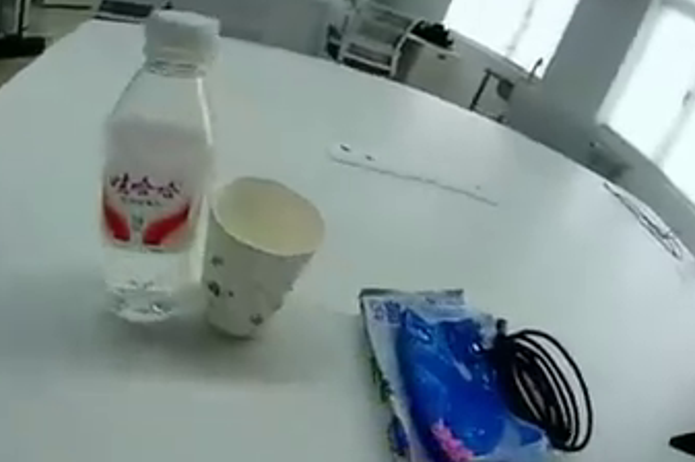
**Setting something down next to the bottle at pixel (157, 130) but not between the bottle at pixel (157, 130) and the white paper cup, which side of the bottle at pixel (157, 130) should it go, left or right?
A: left B: right**
A

**Suppose the lens is sharp at the distance of the bottle at pixel (157, 130). Is the white paper cup blurry from being behind the focus or in front of the focus?
A: behind the focus B: in front of the focus**
A

**To decrease the gap between the white paper cup and the bottle at pixel (157, 130) by moving only the white paper cup, do I sweep it left or right in the image?
A: left B: right**
A

